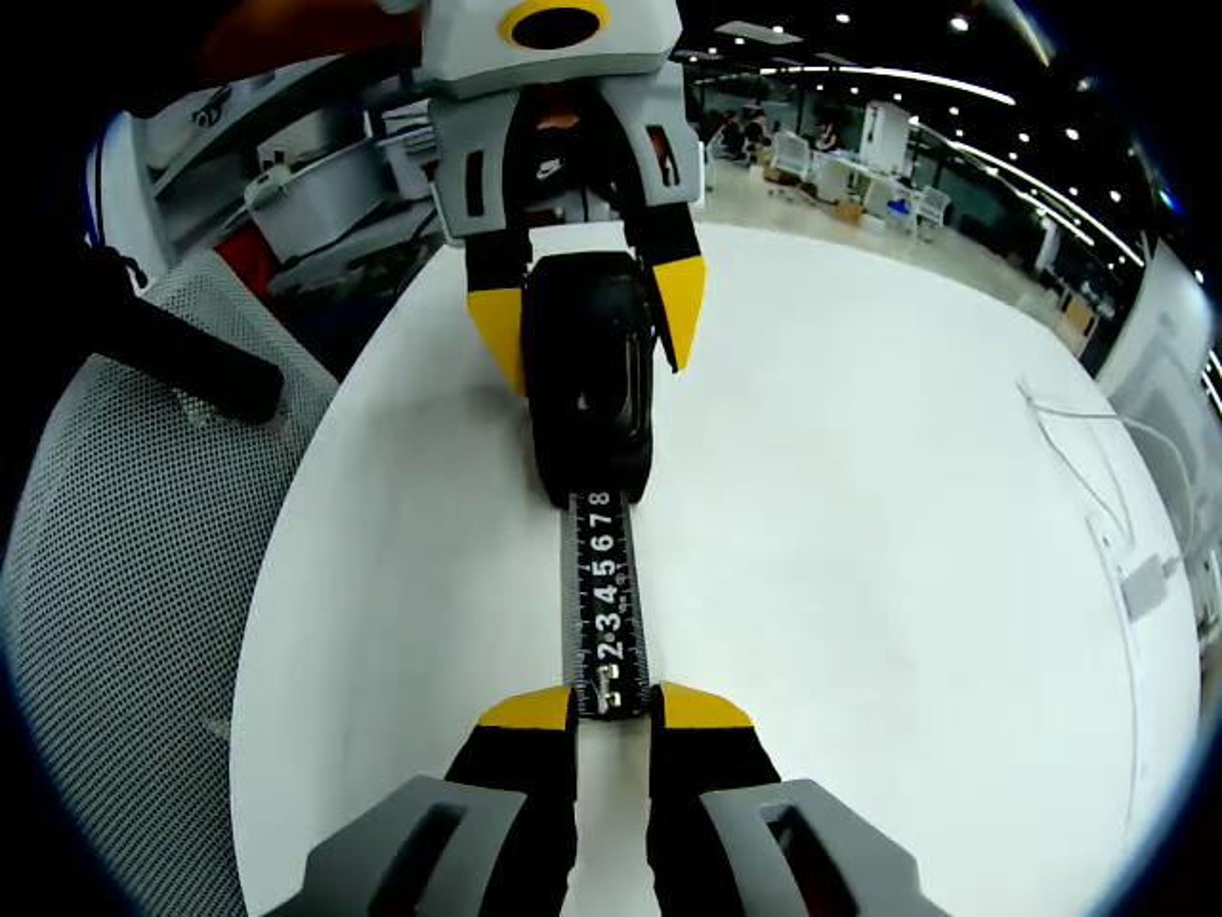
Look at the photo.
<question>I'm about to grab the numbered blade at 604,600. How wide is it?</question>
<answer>approximately 24 millimeters</answer>
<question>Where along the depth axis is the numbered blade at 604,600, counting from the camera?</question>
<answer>approximately 135 millimeters</answer>
